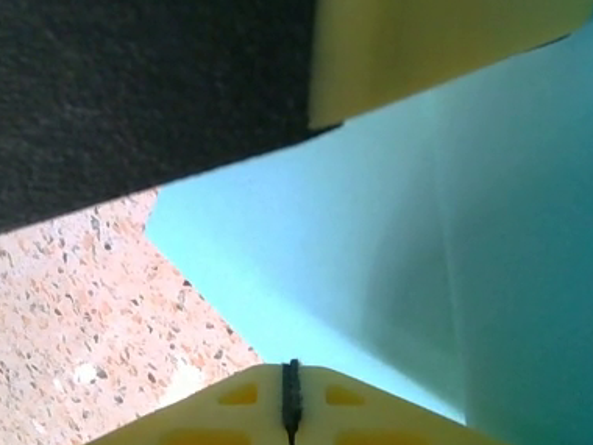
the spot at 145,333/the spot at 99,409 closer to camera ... spot at 145,333
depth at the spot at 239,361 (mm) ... 127
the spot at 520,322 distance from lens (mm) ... 89
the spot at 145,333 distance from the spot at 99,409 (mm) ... 38
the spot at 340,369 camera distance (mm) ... 111
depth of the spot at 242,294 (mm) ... 121
